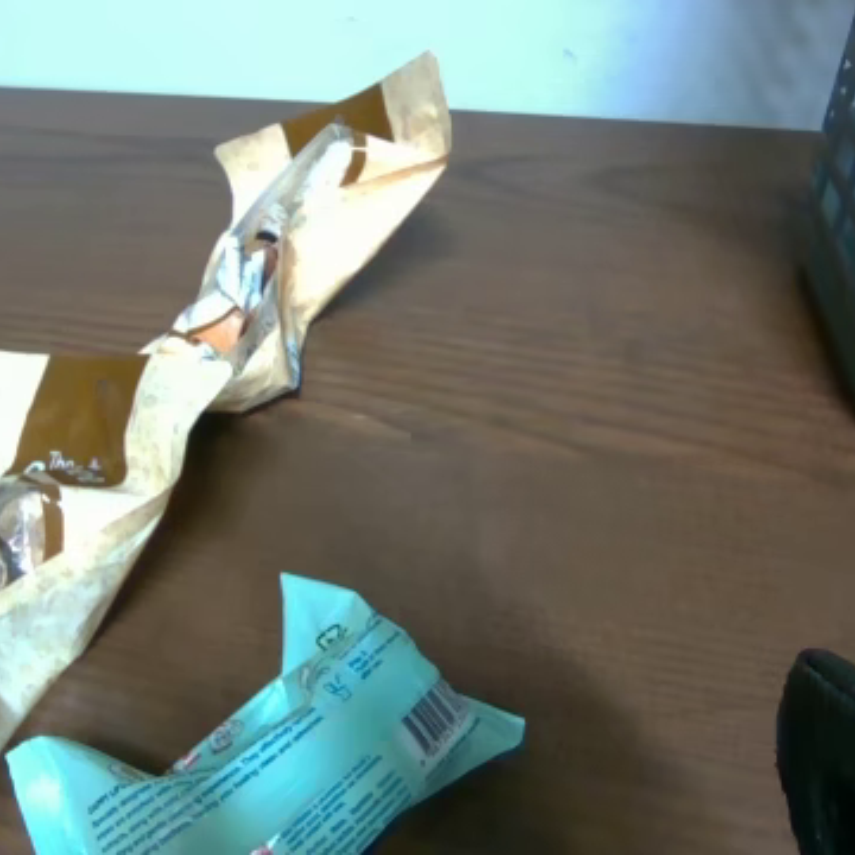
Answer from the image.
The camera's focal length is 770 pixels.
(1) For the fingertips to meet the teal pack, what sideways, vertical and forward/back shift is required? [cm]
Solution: right 0.6, down 7.9, forward 6.7
